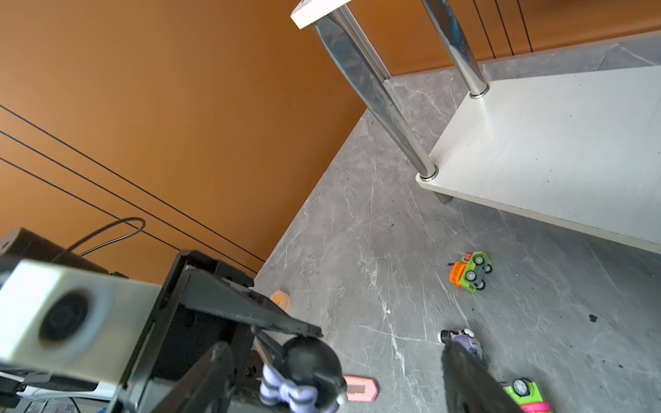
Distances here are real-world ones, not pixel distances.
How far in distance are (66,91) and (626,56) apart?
0.918 meters

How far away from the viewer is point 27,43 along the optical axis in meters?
0.483

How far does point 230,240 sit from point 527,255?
2.073 feet

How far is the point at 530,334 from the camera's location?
1.033 ft

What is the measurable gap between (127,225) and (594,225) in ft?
2.520

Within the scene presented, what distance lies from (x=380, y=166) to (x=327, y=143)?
23.4 cm

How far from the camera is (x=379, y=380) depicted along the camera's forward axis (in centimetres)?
40.2

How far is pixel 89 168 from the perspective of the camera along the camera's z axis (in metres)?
0.564

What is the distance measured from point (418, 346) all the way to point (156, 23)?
2.370 feet

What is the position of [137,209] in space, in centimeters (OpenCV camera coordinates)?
(-41.4, 0.5, 61.9)

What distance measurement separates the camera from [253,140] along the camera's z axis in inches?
28.03

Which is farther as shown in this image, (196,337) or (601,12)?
(601,12)

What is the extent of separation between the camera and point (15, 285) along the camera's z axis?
10.6cm

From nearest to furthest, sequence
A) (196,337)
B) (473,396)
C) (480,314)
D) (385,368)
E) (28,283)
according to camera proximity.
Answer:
(473,396)
(28,283)
(196,337)
(480,314)
(385,368)

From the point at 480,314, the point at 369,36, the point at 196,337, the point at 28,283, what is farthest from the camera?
the point at 369,36

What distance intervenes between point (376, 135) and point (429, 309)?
43.9cm

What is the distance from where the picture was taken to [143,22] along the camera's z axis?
21.75 inches

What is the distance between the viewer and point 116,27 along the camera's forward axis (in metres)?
0.535

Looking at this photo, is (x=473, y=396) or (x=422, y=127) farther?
(x=422, y=127)

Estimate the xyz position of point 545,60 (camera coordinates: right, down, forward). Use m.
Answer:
(0.378, -0.241, 0.482)

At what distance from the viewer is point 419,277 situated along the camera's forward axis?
1.440 ft

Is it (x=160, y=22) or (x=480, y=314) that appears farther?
(x=160, y=22)

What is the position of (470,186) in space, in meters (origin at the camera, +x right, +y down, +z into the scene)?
(0.189, -0.027, 0.381)
